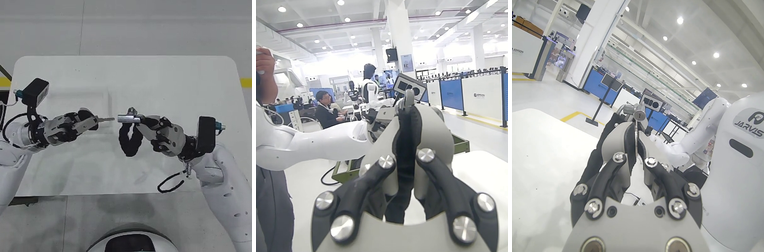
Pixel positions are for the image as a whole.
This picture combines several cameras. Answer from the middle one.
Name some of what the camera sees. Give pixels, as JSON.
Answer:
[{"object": "black cable", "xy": [406, 147]}]

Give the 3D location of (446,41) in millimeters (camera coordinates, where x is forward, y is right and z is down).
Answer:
(7701, 3296, -4314)

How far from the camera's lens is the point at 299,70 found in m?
8.64

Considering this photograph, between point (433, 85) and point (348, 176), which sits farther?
point (433, 85)

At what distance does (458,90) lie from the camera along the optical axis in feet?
12.90

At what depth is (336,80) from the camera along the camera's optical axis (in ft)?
25.97

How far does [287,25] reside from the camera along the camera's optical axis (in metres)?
8.31

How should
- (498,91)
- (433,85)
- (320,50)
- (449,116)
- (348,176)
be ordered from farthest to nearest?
1. (320,50)
2. (433,85)
3. (449,116)
4. (498,91)
5. (348,176)

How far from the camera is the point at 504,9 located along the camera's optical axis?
21.793ft

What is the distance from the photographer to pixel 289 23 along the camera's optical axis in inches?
322.33

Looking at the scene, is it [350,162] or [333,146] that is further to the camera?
[350,162]

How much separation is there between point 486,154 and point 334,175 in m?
0.70

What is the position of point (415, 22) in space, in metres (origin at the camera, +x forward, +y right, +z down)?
(8.171, 1.753, -5.471)

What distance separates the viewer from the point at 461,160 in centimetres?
65.6

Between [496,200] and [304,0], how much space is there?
28.897ft

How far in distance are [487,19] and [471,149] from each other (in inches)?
316.75

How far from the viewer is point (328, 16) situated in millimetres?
7982

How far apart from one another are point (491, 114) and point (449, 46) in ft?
20.38
